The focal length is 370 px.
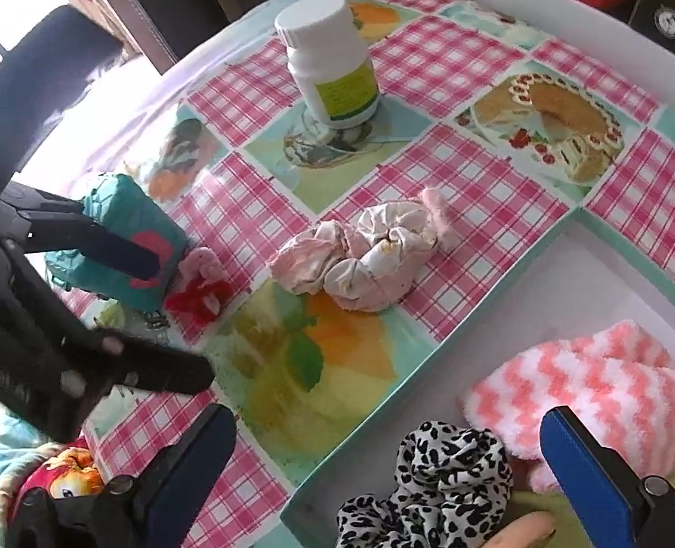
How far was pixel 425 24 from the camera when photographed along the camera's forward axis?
30.7 centimetres

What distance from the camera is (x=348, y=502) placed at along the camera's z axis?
14.9 centimetres

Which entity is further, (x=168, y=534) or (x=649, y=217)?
(x=649, y=217)

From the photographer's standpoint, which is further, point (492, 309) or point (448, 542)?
point (492, 309)

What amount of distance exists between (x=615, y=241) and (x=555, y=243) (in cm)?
3.8

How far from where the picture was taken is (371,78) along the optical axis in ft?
0.804

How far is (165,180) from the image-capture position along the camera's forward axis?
315 millimetres

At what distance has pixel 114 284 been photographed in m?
0.215

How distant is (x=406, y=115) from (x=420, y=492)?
0.843 ft

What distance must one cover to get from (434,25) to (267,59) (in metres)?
0.178

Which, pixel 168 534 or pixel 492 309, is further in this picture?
pixel 492 309

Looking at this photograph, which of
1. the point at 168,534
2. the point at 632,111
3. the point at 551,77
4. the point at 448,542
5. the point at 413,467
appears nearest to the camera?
the point at 168,534

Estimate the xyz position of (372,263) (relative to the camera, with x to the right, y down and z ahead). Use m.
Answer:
(0.019, -0.005, 0.198)

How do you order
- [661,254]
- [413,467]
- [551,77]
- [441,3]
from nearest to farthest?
[413,467] < [661,254] < [551,77] < [441,3]

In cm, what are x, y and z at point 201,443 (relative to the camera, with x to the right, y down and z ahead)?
(-3.8, 4.5, 8.7)

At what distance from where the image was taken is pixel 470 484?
0.128m

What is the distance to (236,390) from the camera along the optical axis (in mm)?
218

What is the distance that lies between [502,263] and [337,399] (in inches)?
4.86

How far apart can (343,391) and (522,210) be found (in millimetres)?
157

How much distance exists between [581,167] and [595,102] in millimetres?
80

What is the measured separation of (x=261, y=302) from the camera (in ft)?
0.771

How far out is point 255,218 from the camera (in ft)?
0.862

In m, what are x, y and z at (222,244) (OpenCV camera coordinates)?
(-0.087, -0.023, 0.265)
